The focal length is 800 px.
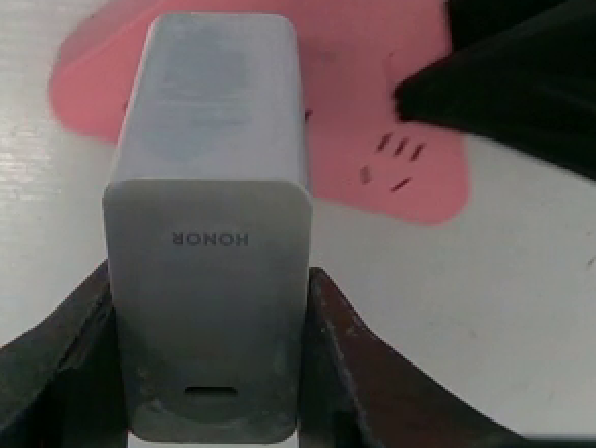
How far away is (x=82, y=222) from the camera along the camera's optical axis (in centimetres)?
29.9

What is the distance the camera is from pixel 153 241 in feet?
0.370

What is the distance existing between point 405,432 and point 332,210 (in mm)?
243

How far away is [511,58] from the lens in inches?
9.29

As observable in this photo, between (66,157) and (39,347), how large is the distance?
201 mm

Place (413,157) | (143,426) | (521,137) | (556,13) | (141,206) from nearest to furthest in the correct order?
1. (141,206)
2. (143,426)
3. (556,13)
4. (521,137)
5. (413,157)

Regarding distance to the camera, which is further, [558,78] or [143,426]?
[558,78]

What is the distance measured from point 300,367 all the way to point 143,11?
0.503 ft

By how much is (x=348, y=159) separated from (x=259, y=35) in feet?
0.423

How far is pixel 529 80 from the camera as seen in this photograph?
0.239m

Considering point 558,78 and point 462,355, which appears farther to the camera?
point 462,355

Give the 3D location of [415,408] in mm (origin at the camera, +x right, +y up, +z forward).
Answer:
(12, -19, 84)

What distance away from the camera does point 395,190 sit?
0.285 m

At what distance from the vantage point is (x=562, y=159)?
25.2 cm

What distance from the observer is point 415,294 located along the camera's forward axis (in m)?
0.339

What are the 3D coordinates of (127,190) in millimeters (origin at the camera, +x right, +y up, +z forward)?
(-24, 5, 108)

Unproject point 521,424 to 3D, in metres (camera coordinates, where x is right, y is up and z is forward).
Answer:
(0.102, -0.091, 0.374)

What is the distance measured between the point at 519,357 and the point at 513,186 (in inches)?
3.17

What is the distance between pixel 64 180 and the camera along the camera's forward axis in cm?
29.2

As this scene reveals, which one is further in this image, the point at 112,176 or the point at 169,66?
the point at 169,66

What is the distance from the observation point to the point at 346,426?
0.267 ft

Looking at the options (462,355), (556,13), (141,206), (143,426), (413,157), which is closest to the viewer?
(141,206)

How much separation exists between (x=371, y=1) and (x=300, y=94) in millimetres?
117
